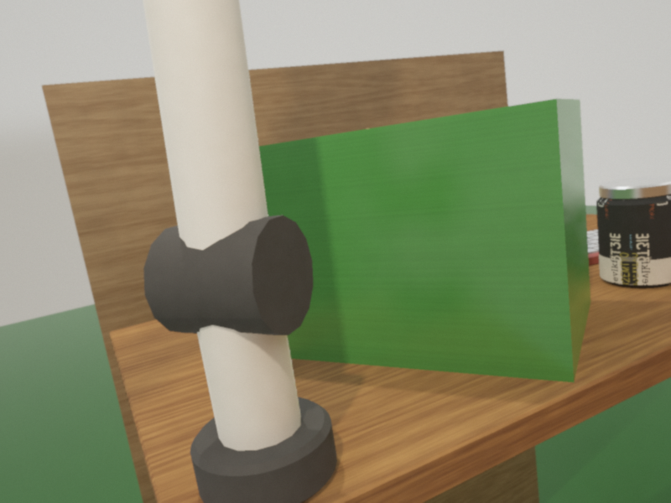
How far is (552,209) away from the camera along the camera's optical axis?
15.70 inches

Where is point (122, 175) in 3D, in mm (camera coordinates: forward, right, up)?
(873, -351, 125)

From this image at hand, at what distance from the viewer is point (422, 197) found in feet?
1.46

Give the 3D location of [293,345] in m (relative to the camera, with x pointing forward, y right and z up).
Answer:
(0.551, -0.044, -0.098)

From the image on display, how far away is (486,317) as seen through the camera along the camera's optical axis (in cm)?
44.4

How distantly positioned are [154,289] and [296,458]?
0.13 metres

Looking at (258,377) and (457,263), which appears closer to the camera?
(258,377)

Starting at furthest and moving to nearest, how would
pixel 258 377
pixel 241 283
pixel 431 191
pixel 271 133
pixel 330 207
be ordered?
pixel 271 133
pixel 330 207
pixel 431 191
pixel 258 377
pixel 241 283

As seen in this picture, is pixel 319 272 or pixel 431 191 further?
pixel 319 272

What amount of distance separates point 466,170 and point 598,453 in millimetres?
1544

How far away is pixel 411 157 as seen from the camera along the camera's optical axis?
441 mm

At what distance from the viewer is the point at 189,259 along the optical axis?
0.31 meters

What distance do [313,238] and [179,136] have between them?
22.4cm

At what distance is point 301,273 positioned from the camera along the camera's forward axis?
0.34 metres

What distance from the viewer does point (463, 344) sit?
46.0 centimetres

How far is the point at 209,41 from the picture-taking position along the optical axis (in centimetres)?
29.2

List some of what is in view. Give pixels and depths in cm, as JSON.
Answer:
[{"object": "jar", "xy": [635, 232], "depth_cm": 59.4}]

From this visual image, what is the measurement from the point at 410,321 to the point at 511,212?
13.3 cm
